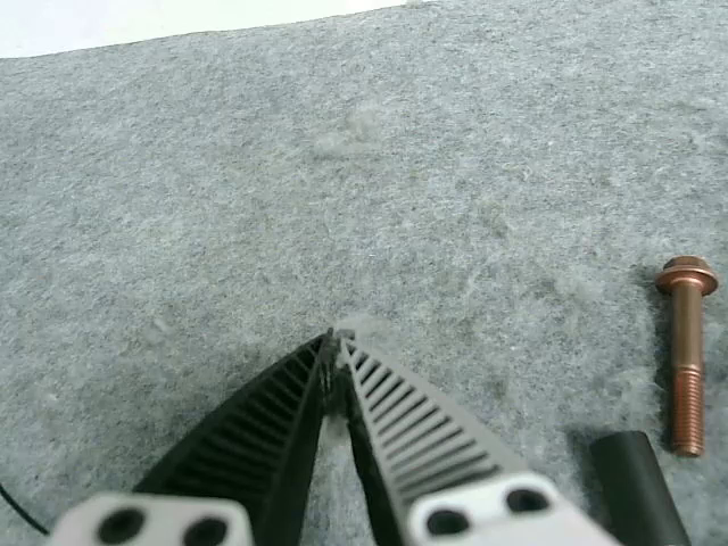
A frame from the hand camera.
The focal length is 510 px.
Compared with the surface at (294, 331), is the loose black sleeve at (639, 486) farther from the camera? No
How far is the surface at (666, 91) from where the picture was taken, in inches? Around 10.8 in
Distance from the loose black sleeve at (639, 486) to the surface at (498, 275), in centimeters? Around 9.5 cm
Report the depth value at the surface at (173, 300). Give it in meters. Around 0.240 m
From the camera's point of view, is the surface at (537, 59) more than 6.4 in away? Yes
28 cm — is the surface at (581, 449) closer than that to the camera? Yes
